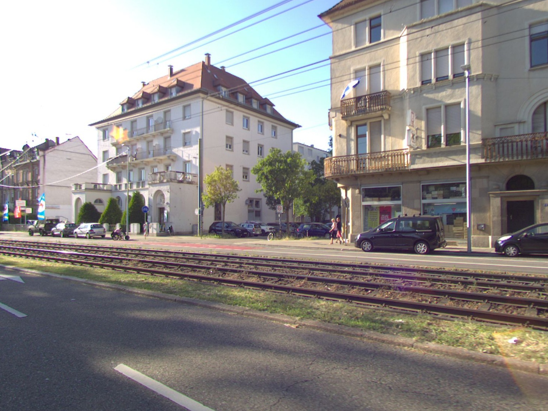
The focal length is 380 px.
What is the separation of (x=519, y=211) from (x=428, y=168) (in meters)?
5.21

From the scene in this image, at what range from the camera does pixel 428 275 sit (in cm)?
1006

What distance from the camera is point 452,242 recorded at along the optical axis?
21.8m

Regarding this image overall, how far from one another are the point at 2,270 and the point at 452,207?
21.9m

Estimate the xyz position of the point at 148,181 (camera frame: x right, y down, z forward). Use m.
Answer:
(-16.43, -3.06, 48.63)

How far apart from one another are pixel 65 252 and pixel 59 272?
35.1 feet

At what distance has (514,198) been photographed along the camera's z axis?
66.7ft

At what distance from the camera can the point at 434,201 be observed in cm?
2242

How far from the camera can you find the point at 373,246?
19.8m

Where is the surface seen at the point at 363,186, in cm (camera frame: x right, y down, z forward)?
(581, -123, 2503)

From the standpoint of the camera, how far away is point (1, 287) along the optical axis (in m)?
8.23

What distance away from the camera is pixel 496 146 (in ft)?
67.4

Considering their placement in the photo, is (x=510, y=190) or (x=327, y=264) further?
(x=510, y=190)

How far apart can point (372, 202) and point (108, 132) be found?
146 feet

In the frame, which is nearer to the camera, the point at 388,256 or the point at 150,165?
the point at 388,256

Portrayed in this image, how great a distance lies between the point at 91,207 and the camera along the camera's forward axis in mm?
49635

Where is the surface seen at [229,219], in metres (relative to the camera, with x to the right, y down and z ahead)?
(-5.60, 1.74, 47.03)

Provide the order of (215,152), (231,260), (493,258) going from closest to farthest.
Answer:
1. (231,260)
2. (493,258)
3. (215,152)

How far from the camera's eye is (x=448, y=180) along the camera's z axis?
22.0 m

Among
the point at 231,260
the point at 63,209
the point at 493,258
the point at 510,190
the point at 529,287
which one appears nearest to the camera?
the point at 529,287

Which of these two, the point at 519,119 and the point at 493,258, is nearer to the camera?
the point at 493,258

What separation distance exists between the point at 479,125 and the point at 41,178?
73236mm

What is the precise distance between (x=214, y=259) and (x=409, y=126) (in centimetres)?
1364
